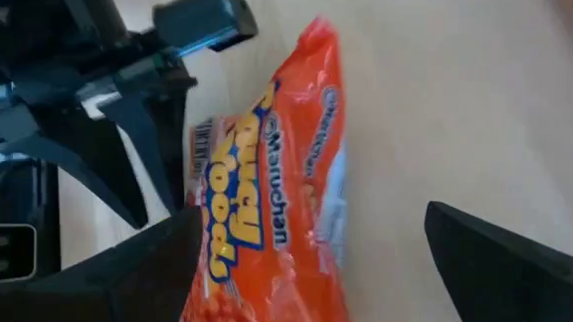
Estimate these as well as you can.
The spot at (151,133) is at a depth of 15.3 cm.
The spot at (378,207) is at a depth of 15.4 cm.
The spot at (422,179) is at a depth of 14.8 cm.
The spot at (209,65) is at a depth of 22.3 cm.
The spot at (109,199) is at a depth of 16.7 cm.
